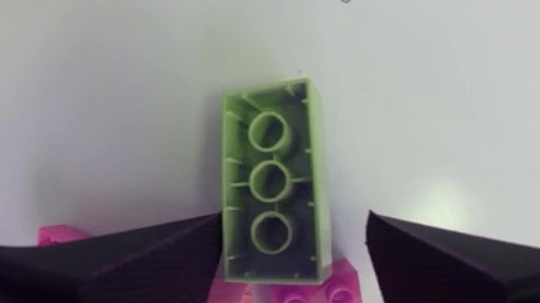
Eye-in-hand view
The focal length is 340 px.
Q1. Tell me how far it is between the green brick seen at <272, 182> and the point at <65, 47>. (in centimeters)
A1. 12.5 cm

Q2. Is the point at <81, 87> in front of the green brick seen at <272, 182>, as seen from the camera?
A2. no

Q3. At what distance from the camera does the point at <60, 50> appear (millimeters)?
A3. 144 mm

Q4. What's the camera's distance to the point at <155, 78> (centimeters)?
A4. 14.0 cm

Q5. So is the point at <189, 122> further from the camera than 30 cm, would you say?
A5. no

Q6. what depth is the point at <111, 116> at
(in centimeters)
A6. 13.9 cm

